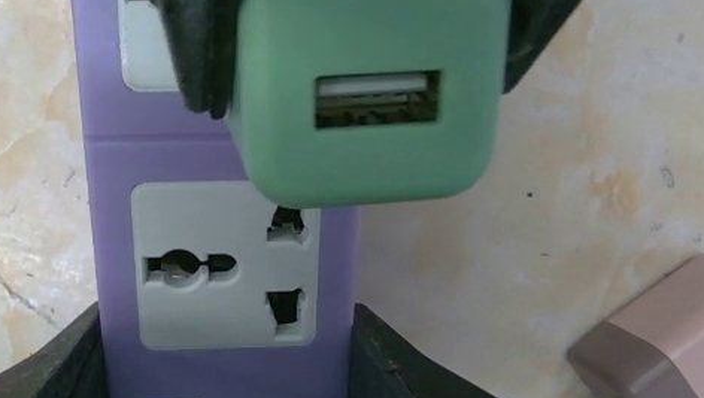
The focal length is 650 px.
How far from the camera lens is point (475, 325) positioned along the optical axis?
177 mm

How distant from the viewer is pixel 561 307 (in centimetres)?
18.1

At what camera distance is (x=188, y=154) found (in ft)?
0.359

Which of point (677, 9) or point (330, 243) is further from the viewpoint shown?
point (677, 9)

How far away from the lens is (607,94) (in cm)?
17.5

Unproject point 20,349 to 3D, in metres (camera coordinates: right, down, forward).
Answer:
(-0.087, 0.039, 0.156)

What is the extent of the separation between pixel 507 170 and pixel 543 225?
0.059ft

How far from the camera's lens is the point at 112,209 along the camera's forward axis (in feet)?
0.360

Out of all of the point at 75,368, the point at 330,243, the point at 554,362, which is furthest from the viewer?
the point at 554,362

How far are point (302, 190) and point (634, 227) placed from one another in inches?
5.59

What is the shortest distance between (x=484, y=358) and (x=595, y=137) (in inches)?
2.53

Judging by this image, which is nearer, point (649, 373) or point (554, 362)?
point (649, 373)

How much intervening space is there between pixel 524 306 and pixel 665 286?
0.035m

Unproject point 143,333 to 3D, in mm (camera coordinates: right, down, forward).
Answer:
(-39, 25, 117)

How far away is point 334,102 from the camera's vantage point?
0.062m

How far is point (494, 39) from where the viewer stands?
0.062m

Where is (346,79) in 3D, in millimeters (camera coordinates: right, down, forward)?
(-1, -11, 61)

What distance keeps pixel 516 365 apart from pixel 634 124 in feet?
0.229

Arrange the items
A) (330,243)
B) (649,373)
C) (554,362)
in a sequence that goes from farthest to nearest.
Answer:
(554,362), (649,373), (330,243)

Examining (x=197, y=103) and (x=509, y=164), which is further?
(x=509, y=164)

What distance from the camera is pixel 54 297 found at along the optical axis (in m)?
0.156

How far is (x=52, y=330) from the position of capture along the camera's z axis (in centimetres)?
15.7
